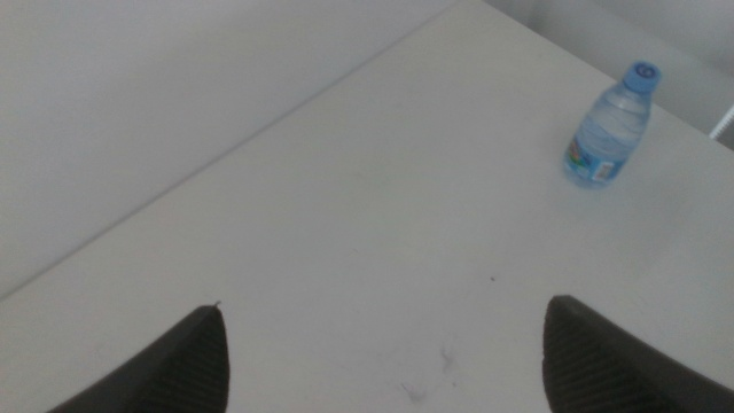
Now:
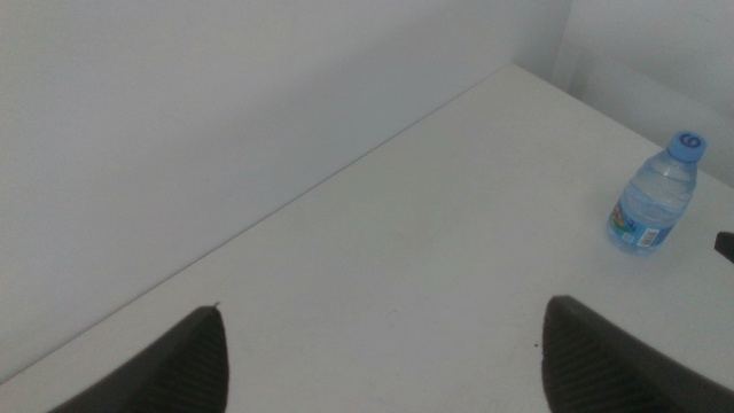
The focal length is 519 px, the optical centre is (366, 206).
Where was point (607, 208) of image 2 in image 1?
[563, 143]
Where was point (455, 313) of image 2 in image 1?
[415, 252]
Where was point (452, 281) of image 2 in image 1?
[412, 221]
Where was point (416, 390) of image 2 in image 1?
[378, 328]
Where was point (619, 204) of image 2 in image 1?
[576, 139]
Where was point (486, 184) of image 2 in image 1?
[445, 121]
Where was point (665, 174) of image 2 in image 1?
[620, 107]
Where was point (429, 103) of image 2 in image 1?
[386, 38]
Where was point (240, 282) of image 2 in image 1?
[195, 230]
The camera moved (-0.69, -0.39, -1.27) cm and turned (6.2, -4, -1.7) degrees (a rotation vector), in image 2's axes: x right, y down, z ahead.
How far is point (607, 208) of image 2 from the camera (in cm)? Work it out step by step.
Match in image 1: (563, 143)
Lens distortion: small
Without the rotation = (563, 143) rotated by (-6.2, 4, 1.7) degrees = (605, 205)
Shift in y = 205 - 208 = -3 px, too small to triangulate
Depth by eye: about 66.2 cm
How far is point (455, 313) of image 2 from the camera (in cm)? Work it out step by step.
Match in image 1: (415, 252)
Lens distortion: small
Without the rotation = (415, 252) rotated by (-6.2, 4, 1.7) degrees = (451, 312)
Shift in x = 451 - 455 = -4 px, too small to triangulate
Depth by eye: about 59.3 cm
